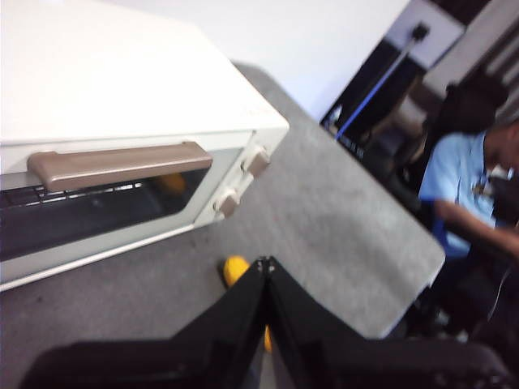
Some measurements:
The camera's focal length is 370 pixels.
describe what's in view A white toaster-oven-like appliance with a brownish handle sits on a grey surface near a yellow object, with a dark gripper in front and a blurry person in a light blue shirt at the right.
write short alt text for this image Tilted wrist-camera view of a white oven and a yellow item on a grey tabletop, with a person in the background.
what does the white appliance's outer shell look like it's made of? Painted metal or plastic
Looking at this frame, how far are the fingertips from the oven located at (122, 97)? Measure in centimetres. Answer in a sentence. The oven located at (122, 97) lies roughly 22.8 centimetres from the fingertips.
